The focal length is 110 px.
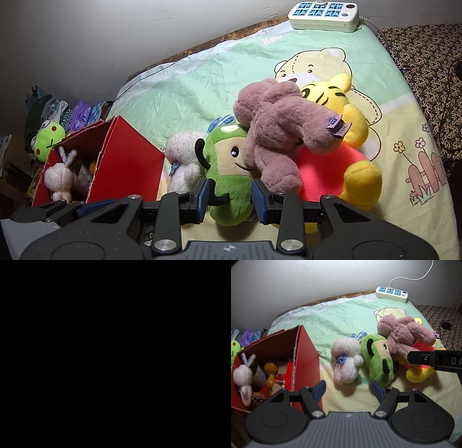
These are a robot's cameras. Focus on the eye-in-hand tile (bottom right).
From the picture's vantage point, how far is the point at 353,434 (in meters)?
0.044

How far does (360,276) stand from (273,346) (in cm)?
54.1

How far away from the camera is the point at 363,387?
262 millimetres

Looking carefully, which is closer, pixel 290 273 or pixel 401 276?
pixel 290 273

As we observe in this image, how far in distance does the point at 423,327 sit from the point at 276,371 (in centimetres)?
42.1

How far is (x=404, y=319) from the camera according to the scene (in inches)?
8.85

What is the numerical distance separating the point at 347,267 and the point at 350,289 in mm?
145

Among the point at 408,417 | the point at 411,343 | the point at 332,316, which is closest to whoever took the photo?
the point at 408,417

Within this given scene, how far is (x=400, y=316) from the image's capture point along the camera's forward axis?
391mm

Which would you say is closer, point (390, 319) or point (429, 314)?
point (390, 319)

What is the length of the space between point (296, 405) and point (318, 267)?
23.02 inches

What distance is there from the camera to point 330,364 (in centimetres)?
30.8

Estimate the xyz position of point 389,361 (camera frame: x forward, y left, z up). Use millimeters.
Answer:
(225, -85, -11)

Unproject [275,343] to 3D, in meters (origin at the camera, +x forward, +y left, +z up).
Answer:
(0.239, 0.203, 0.034)

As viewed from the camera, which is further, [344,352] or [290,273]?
[290,273]

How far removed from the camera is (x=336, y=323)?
15.57 inches

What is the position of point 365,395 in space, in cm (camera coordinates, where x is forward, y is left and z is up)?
(25.1, -3.7, -9.7)

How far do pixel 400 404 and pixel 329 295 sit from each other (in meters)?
0.615

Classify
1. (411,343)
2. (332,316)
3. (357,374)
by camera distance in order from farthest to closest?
(332,316)
(357,374)
(411,343)

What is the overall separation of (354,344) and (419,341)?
0.160m

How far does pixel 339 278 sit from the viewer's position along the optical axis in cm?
46.6

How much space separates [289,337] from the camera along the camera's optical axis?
0.235 metres

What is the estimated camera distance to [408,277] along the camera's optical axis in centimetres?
46.8
